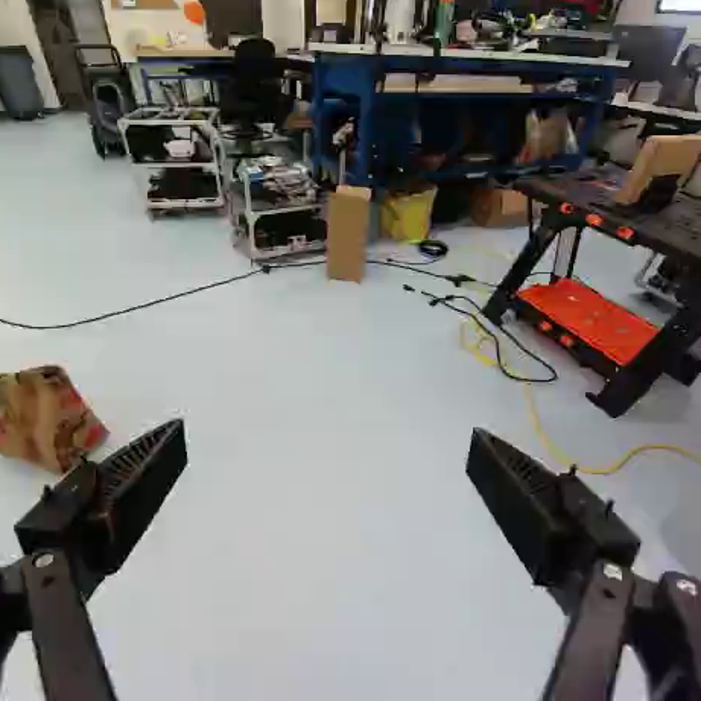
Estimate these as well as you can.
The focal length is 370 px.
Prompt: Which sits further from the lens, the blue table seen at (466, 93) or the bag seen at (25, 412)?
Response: Probably the blue table.

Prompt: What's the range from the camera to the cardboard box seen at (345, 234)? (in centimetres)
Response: Looks like 191.0 cm.

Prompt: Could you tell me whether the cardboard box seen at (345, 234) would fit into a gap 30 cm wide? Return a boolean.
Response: true

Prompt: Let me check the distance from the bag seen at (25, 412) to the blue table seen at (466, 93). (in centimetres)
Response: Around 247.9 cm, point to point.

